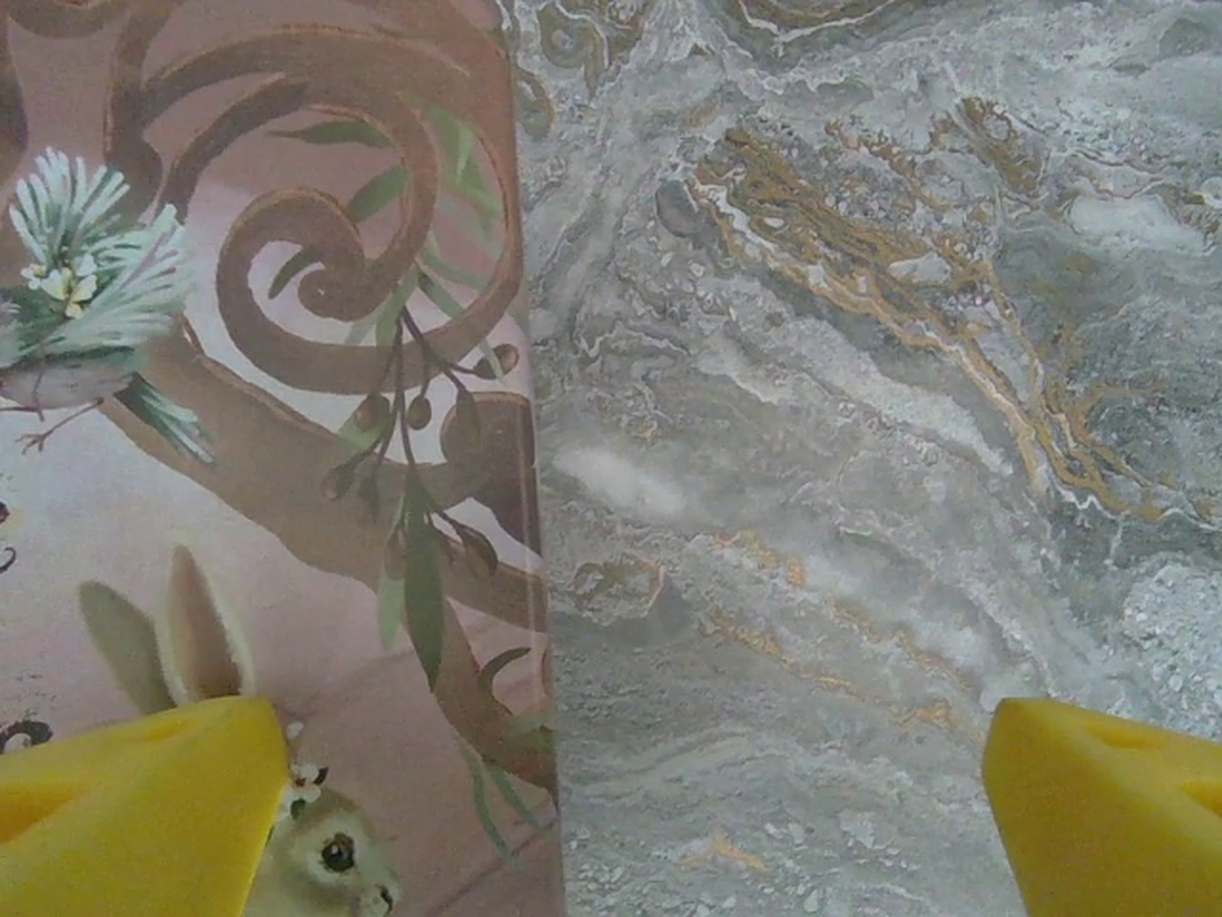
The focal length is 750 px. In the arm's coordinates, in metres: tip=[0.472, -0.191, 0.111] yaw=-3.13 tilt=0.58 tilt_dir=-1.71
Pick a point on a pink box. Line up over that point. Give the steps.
Pink box: pixel (251, 383)
Where the gripper would land: (594, 649)
Gap right in the picture ≈ -0.049 m
Gap up in the picture ≈ 0.046 m
Picture right, in the arm's axes = (cos(yaw), sin(yaw)) = (cos(-3.13), sin(-3.13)) = (-1.000, -0.012)
Picture up, in the arm's axes = (-sin(yaw), cos(yaw)) = (0.012, -1.000)
Move = gap right * picture right + gap up * picture up = -0.049 * (-1.000, -0.012) + 0.046 * (0.012, -1.000) = (0.050, -0.045) m
Target = tip + move = (0.472, -0.191) + (0.050, -0.045) = (0.522, -0.236) m
Length of the move = sqrt(0.050^2 + (-0.045)^2) = 0.067 m
Lined up to begin with (within 0.02 m)? 0.067 >= 0.02, so no
